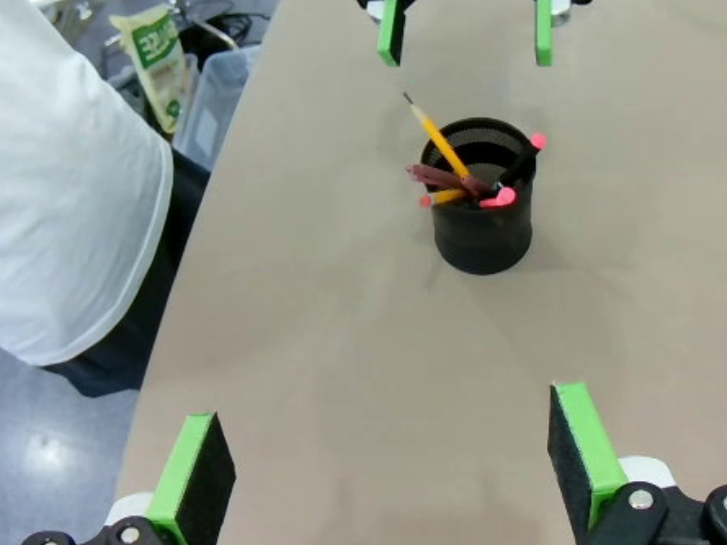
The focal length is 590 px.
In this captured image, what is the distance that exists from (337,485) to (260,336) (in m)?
0.143

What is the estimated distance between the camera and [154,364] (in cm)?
50.7

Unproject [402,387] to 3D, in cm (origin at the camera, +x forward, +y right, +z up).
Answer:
(45.2, 3.0, -8.9)

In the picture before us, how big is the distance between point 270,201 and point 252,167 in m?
0.050

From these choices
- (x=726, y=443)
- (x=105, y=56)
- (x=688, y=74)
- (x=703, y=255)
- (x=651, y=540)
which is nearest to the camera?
(x=651, y=540)

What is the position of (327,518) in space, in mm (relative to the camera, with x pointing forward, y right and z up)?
(419, -28, -185)

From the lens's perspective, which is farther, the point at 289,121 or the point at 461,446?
the point at 289,121

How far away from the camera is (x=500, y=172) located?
0.436m

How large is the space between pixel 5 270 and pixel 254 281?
25.4 cm

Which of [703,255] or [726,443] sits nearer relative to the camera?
[726,443]

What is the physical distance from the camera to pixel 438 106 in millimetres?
567

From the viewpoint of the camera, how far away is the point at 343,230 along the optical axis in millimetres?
527

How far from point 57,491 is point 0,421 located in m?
0.356

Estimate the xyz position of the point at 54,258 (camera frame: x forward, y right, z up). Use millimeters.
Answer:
(546, -313, 12)

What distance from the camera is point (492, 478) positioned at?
40.7 cm

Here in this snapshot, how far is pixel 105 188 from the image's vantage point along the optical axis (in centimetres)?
58.4

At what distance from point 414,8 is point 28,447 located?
1680 millimetres

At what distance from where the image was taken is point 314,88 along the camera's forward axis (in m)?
0.614

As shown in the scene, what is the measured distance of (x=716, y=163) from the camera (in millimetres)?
473

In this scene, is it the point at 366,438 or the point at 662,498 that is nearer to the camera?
the point at 662,498

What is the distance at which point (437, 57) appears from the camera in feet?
1.961

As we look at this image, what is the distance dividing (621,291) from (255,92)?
43.4 centimetres

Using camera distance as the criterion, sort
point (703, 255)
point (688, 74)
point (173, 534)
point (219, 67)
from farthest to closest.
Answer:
point (219, 67)
point (688, 74)
point (703, 255)
point (173, 534)
